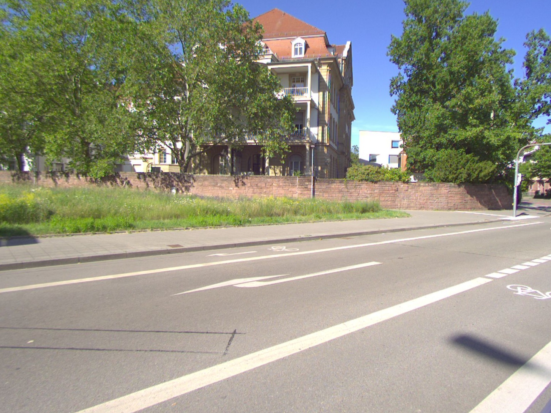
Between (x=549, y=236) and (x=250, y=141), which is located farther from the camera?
(x=250, y=141)

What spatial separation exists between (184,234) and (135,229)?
5.34 feet

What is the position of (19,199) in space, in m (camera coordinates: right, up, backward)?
(-7.96, 0.22, -11.73)

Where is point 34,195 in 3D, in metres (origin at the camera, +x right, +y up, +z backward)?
(-9.23, 0.42, -14.43)

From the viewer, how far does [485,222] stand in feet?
70.1

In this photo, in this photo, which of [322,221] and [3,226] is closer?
[3,226]

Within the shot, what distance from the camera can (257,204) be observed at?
17903 millimetres

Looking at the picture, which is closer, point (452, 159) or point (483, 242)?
point (483, 242)

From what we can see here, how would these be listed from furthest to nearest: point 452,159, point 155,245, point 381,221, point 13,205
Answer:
point 452,159 → point 381,221 → point 13,205 → point 155,245

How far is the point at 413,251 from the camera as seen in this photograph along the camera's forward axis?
1006 cm

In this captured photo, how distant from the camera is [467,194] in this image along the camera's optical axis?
3255 cm

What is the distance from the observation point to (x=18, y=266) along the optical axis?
731 cm

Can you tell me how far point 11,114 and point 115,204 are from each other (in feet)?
99.8

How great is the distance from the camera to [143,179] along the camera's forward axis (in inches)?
1329

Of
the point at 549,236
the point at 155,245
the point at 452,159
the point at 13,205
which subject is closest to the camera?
the point at 155,245

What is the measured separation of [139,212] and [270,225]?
4.87 meters

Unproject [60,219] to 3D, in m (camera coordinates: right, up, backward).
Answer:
(-6.65, -0.38, -11.66)

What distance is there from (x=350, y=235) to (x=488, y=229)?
24.0ft

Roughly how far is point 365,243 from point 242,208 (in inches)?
269

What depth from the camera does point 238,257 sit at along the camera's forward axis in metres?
8.90

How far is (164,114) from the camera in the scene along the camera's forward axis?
32.0m

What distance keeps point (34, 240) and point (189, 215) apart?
5.53 meters

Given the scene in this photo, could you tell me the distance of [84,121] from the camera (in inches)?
1174
